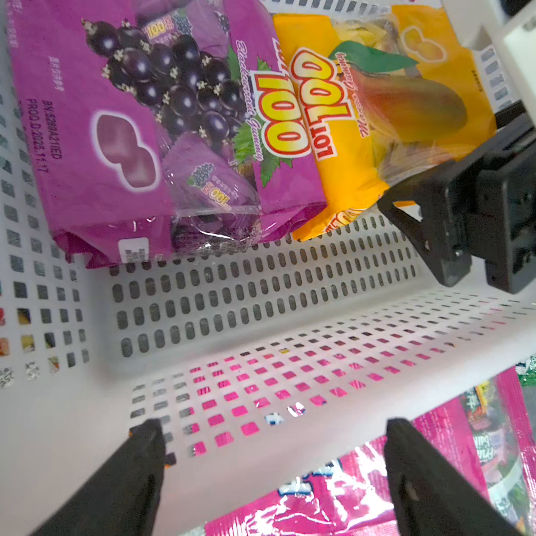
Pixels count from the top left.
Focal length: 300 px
[request] Which side should the gripper move toward to decrease its distance from the yellow-orange plastic bag at (395, 116)?
(1) left
(2) right
[reply] 2
[request] From the camera's view, is the purple plastic bag at (126, 139) to the left of my hand?
(1) Yes
(2) No
[reply] 1
[request] With respect to the basket at (256, 296), does the yellow-orange plastic bag at (395, 116) appear down or up in the frame?
(1) down
(2) up
[reply] 2
[request] To place the purple plastic bag at (126, 139) at the basket at (256, 296), would a person move it down or up in the picture?
(1) up
(2) down
[reply] 2
[request] Which way across the photo must the basket at (256, 296) be dragged so that it reaches the purple plastic bag at (126, 139)? Pick right or left.
(1) right
(2) left
[reply] 2
[request] camera-relative depth of the basket at (256, 296) versus the purple plastic bag at (126, 139): closer or farther?
(1) farther
(2) closer
[reply] 1
